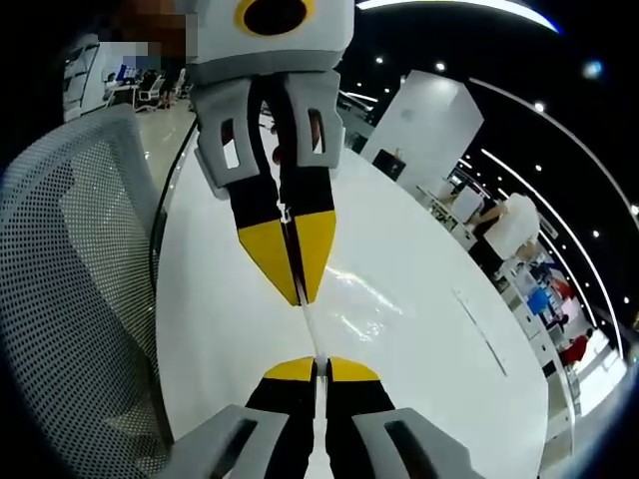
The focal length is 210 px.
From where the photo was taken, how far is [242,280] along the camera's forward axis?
20.5cm

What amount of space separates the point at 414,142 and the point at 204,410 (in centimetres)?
225.8

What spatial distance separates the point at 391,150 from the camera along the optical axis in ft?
5.997

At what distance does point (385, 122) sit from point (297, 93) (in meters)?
2.127

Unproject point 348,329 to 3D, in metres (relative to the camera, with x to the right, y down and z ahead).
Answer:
(0.032, 0.088, 0.221)

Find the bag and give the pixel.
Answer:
[313,334]

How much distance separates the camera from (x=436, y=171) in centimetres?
183.6

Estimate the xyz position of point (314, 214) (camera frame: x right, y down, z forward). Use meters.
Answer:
(-0.003, -0.018, 0.105)

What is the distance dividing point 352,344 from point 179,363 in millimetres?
171

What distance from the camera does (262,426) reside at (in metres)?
0.045

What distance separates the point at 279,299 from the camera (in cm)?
21.0

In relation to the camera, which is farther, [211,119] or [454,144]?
[454,144]

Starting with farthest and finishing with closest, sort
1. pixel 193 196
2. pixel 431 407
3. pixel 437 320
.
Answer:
1. pixel 437 320
2. pixel 193 196
3. pixel 431 407

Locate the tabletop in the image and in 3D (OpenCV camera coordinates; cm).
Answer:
(479, 334), at (35.1, 18.6, 33.8)

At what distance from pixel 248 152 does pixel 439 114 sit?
228.2 centimetres

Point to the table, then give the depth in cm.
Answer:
(419, 379), 20.4 cm

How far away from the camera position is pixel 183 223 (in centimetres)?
21.7

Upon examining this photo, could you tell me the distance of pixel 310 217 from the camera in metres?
0.105

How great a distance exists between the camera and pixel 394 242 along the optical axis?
429 mm

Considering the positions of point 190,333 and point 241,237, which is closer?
point 241,237
